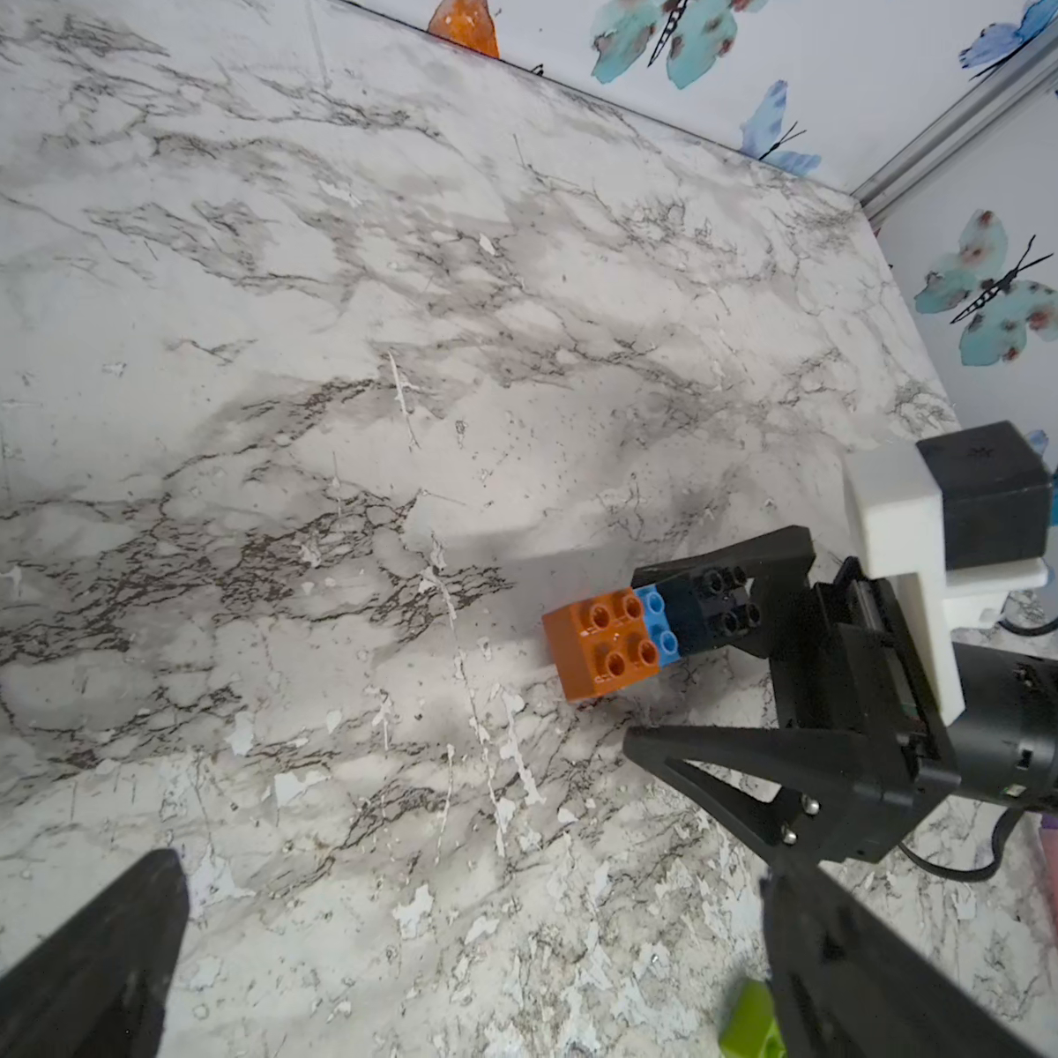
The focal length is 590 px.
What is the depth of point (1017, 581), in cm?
16.8
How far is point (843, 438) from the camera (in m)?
0.460
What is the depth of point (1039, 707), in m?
0.204
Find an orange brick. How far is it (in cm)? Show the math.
Pixel: (595, 633)
Edge pixels: (554, 660), (647, 630)
Span in the image = √((647 − 554)² + (660 − 630)²) = 98 px
True span ≈ 3.7 cm
Distance = focal length × true span / span in the image = 590 × 3.7 / 98 = 22.3 cm
